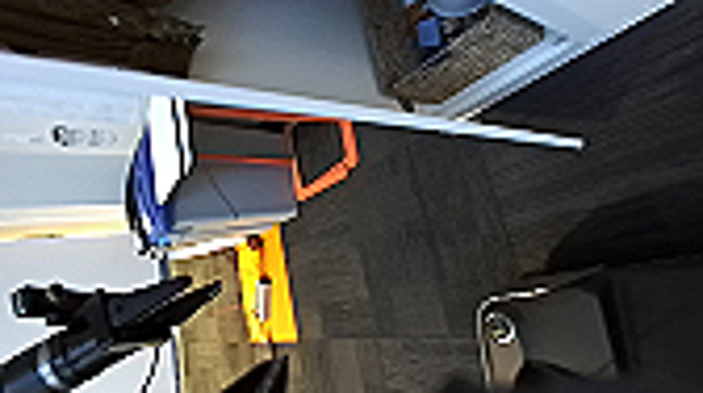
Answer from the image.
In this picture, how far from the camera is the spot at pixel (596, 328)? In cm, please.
Roughly 57 cm
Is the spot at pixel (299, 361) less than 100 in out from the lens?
Yep
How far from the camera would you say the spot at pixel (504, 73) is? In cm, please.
Roughly 91 cm
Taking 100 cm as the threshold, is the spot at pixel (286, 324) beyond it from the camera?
Yep
